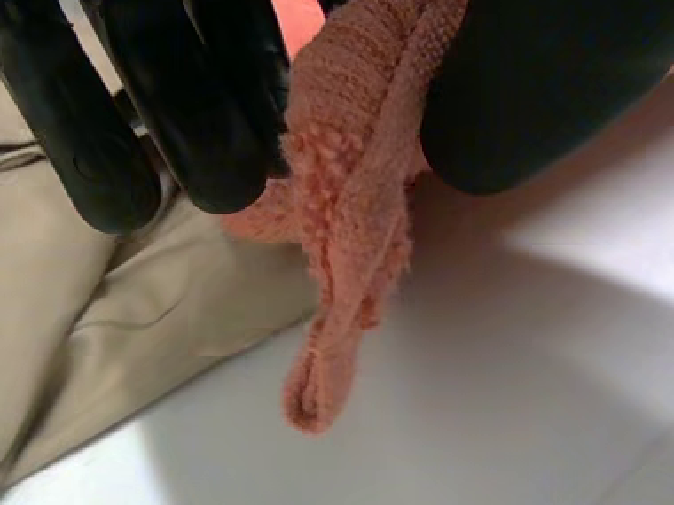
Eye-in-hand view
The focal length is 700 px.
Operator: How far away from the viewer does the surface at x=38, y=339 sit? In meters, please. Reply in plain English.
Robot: The surface at x=38, y=339 lies at roughly 0.182 meters from the camera.
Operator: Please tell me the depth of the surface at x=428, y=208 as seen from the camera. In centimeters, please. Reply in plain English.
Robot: Seen from the camera, the surface at x=428, y=208 lies at a depth of 16.6 centimeters.
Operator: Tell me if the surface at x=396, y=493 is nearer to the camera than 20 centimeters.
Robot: Yes.
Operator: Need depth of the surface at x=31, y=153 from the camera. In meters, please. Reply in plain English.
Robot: Looking through the camera, the surface at x=31, y=153 is about 0.219 meters away.
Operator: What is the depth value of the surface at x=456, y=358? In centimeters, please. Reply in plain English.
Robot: The z-distance from the camera to the surface at x=456, y=358 is 12.8 centimeters.
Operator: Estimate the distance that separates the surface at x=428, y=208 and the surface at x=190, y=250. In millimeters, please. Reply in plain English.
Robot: The surface at x=190, y=250 lies at a distance from the surface at x=428, y=208 of about 76 millimeters.
